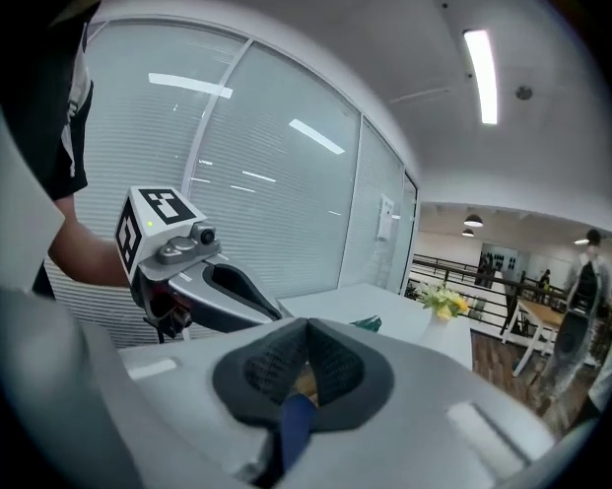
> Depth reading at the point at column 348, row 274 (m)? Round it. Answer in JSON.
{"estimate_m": 1.29}
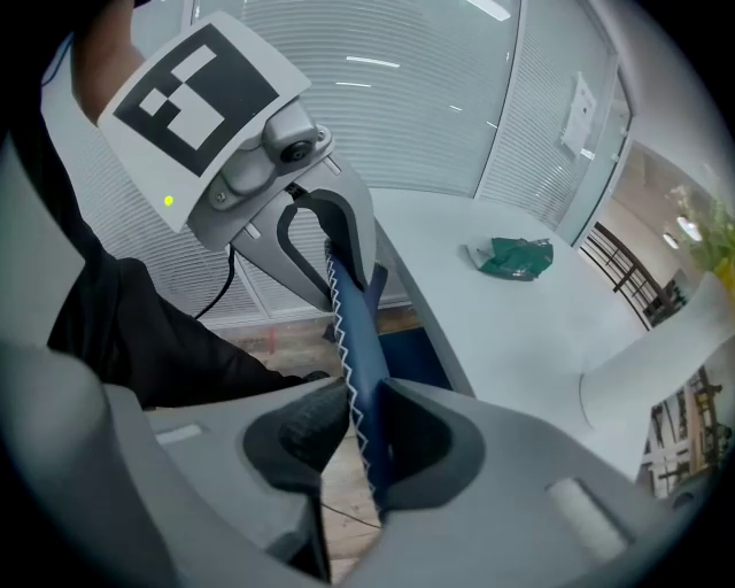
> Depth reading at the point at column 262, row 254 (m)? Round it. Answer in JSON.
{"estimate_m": 0.10}
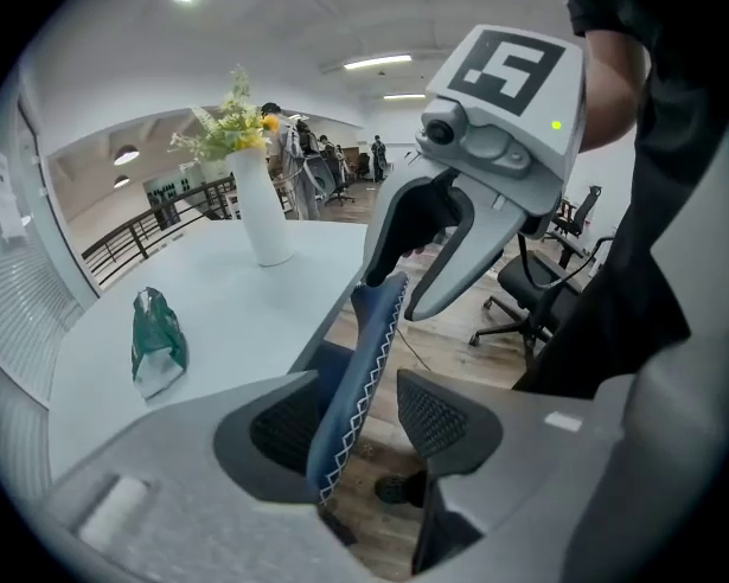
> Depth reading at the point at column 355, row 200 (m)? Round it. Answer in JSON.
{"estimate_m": 3.77}
